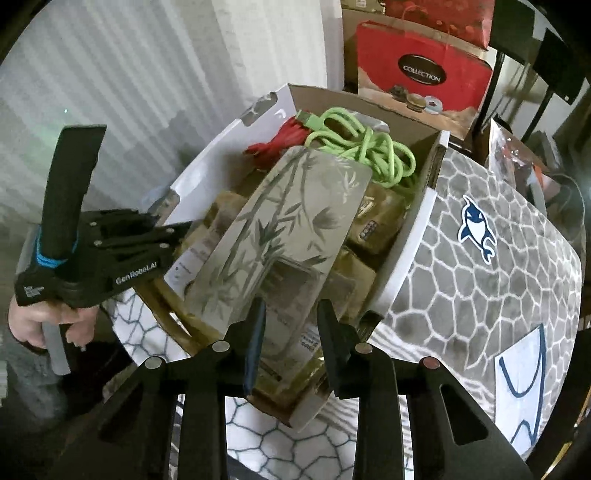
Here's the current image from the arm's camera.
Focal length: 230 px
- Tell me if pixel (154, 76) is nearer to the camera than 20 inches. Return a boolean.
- True
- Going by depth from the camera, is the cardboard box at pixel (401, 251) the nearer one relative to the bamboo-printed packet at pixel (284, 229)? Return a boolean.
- True
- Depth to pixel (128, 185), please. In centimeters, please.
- About 39.1 centimeters
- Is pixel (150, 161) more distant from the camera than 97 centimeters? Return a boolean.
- False
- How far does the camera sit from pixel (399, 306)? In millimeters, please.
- About 164 millimeters
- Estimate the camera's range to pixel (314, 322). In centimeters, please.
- About 12.2 centimeters
